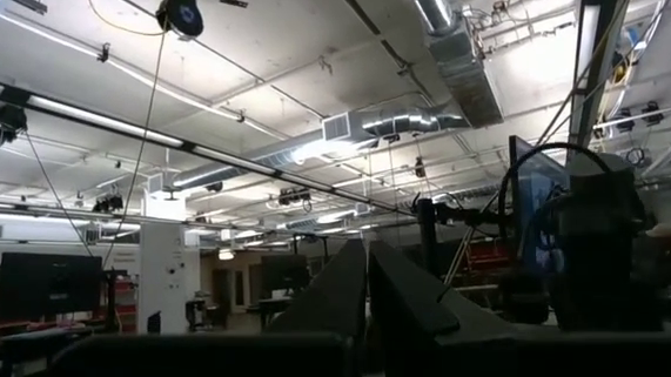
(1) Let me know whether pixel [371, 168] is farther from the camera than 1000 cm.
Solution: Nope.
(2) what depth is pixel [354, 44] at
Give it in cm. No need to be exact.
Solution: 284
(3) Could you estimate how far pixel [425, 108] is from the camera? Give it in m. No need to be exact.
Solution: 3.40
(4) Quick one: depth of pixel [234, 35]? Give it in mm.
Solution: 2637
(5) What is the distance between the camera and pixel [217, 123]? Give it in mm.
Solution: 3674
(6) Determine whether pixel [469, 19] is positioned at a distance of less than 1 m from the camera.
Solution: Nope.
